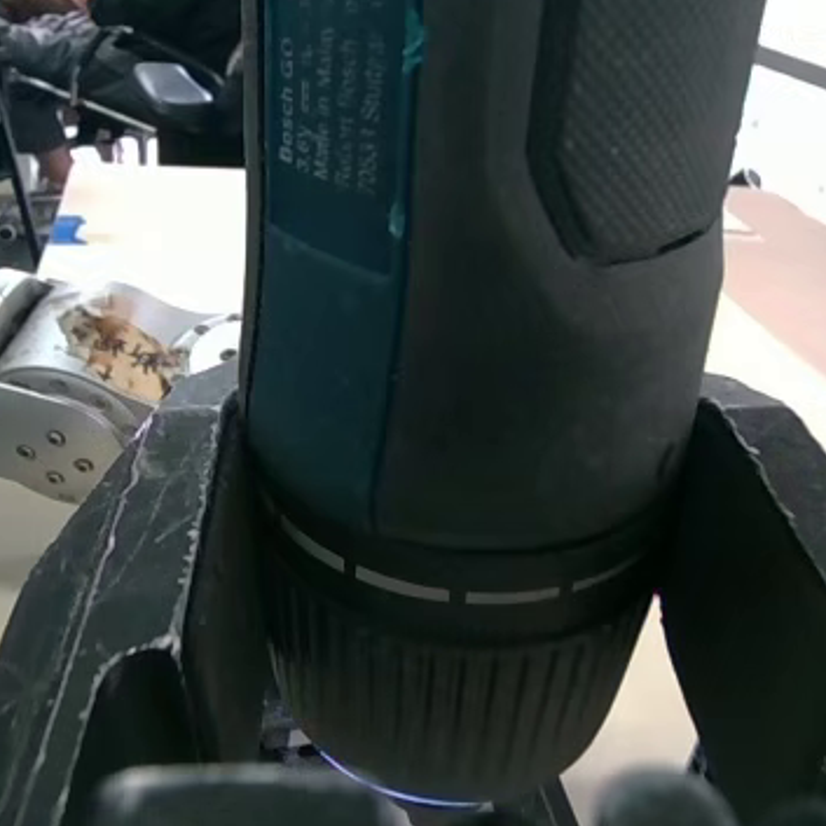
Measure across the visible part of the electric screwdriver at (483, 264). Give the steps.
True span ≈ 3.4 cm
Edge pixels: (249, 264), (721, 264)
Span in pixels = 721 - 249 = 472 px
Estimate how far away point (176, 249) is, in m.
0.519
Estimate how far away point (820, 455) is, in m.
0.072
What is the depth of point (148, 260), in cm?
50.2
